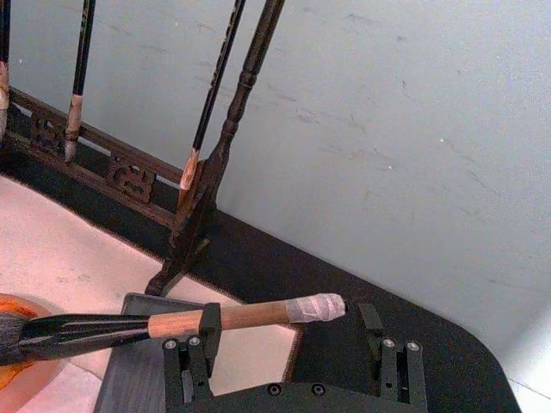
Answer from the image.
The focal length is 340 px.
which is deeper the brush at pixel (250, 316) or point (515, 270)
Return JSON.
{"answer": "point (515, 270)"}
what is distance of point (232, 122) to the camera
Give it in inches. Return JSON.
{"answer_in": 10.8}
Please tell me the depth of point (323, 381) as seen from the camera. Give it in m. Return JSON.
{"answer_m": 0.296}
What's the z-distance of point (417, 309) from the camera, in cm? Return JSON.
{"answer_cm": 44.2}
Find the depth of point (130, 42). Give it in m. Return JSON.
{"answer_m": 0.446}
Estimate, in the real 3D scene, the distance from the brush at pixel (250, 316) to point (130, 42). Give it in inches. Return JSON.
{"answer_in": 16.3}
